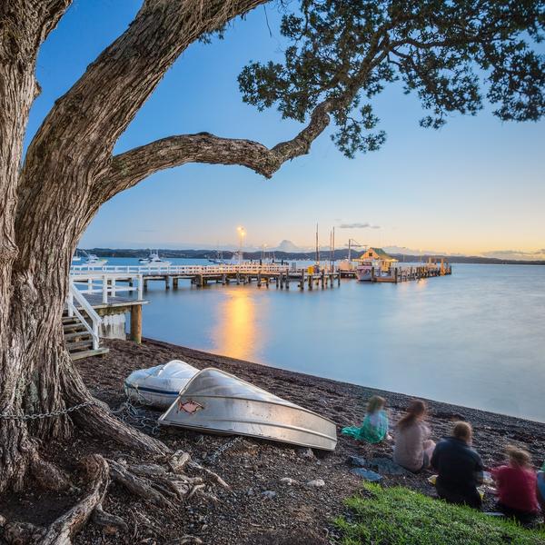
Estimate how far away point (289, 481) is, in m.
3.574
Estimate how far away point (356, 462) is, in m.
5.016
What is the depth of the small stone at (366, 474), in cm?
459.4
